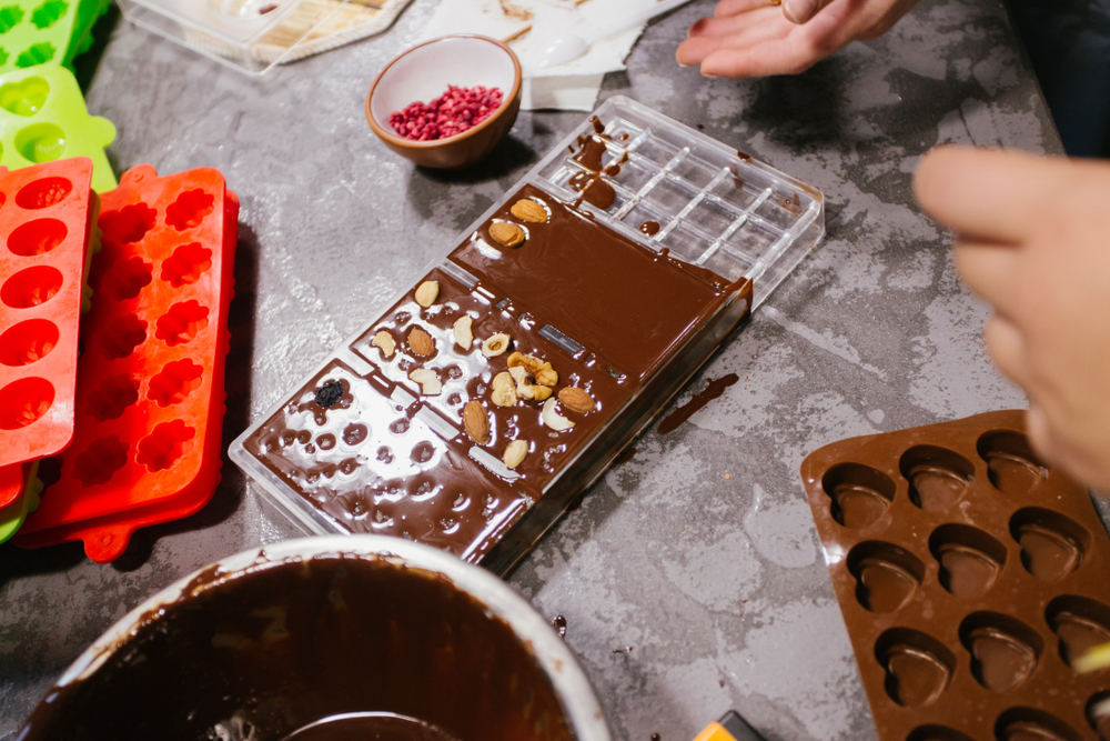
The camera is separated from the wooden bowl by 47.7 centimeters.
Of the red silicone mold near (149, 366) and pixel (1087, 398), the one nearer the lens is pixel (1087, 398).
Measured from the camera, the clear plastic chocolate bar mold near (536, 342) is 39.5 centimeters away.
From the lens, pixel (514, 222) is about 42.6 centimeters away.
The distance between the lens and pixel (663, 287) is 39.8 centimeters.
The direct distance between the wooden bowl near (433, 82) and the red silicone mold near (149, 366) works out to 19.9 centimeters.
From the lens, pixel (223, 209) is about 44.7 centimeters away.
